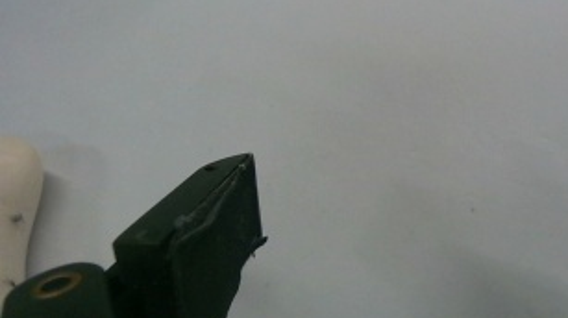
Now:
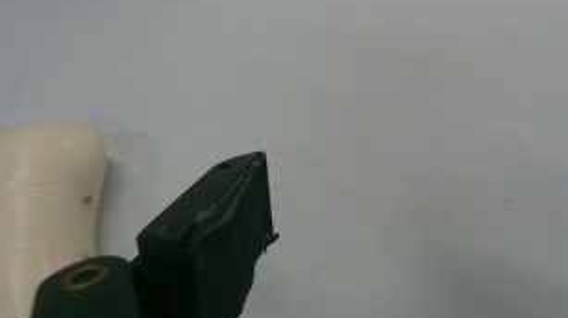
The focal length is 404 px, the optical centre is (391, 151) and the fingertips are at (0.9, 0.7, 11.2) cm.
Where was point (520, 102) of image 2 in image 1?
[507, 110]
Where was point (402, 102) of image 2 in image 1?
[376, 112]
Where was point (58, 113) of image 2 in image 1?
out of view
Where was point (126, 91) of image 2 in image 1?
[73, 104]
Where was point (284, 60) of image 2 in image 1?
[246, 70]
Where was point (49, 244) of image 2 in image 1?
out of view
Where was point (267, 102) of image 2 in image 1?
[227, 114]
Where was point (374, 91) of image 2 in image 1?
[345, 101]
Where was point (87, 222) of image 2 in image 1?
[15, 244]
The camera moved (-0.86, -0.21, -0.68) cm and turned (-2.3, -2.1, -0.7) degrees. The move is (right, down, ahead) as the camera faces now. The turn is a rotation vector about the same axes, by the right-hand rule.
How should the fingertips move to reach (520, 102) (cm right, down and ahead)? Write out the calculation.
Same point in image 1: (507, 110)
Lens distortion: too large to triangulate
Estimated depth ~ 17.5 cm
Right of the camera = (x - centre x) * depth / focal length = (520 - 391) * 17.5 / 404 = 5.6 cm
Down from the camera = (y - centre y) * depth / focal length = (102 - 151) * 17.5 / 404 = -2.1 cm
From the fingertips = (right, down, depth) - fingertips = (5.6, -2.1, 17.5) - (0.9, 0.7, 11.2) = (4.7, -2.8, 6.3) cm
Is that point where the fingertips would close? no
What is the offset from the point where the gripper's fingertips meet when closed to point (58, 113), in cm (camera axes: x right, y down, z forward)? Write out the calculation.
Same point in image 1: out of view, so can't triangulate
Estimated depth ~ 17.0 cm
Right of the camera ~ -14.2 cm
Down from the camera ~ -1.6 cm
From the fingertips = (right, down, depth) - fingertips = (-14.2, -1.6, 17.0) - (0.9, 0.7, 11.2) = (-15.1, -2.3, 5.8) cm
Is that point where the fingertips would close? no
